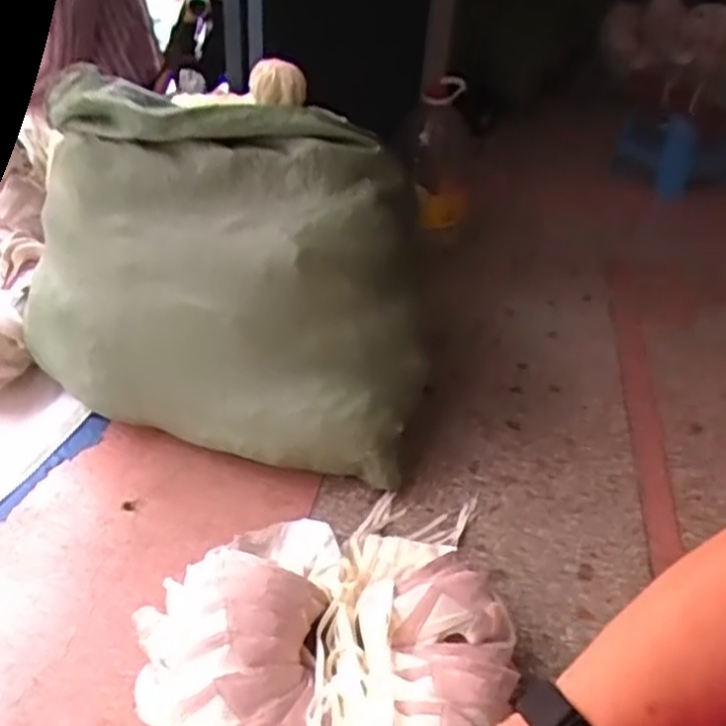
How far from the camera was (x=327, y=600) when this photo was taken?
2.986ft

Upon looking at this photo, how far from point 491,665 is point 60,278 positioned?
0.894 m

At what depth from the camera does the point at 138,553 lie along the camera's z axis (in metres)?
1.087

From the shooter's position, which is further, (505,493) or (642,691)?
(505,493)

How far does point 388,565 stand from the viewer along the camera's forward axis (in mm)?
1017

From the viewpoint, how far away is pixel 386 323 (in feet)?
3.808

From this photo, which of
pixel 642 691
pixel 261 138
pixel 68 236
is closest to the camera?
pixel 642 691

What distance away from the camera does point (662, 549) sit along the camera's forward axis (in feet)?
3.813

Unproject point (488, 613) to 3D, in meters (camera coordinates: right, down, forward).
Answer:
(0.151, 0.302, 0.875)

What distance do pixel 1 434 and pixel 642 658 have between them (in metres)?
1.290

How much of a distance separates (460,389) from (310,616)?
2.106 ft

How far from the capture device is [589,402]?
1.487m

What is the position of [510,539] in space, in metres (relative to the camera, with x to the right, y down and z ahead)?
(0.236, 0.282, 1.160)

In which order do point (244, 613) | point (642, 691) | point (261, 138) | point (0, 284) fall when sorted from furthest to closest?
1. point (0, 284)
2. point (261, 138)
3. point (244, 613)
4. point (642, 691)

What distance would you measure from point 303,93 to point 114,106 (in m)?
0.274

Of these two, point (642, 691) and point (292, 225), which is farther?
point (292, 225)

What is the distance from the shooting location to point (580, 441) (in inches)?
54.29

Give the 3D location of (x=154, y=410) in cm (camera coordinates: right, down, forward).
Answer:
(-33.0, 7.6, 115.2)

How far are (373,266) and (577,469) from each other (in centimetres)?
54.2

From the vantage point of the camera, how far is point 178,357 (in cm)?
109.4

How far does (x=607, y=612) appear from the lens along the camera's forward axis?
106.4cm

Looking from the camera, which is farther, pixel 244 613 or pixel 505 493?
pixel 505 493

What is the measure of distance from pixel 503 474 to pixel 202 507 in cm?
52.3
